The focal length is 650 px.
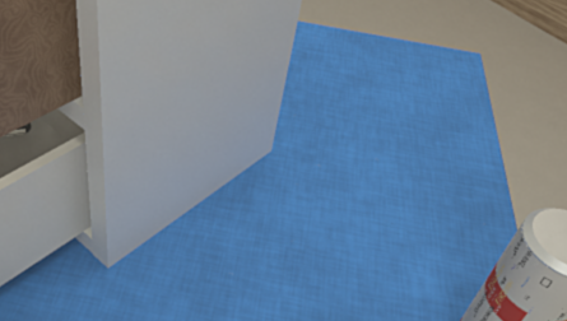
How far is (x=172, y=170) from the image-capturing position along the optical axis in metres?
0.475

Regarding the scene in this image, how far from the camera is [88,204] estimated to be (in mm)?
462

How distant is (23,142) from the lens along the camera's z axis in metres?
0.528

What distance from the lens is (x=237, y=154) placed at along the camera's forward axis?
21.59 inches

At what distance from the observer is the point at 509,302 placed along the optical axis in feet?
1.334

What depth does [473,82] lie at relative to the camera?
2.407 feet

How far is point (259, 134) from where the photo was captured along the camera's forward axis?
561 millimetres
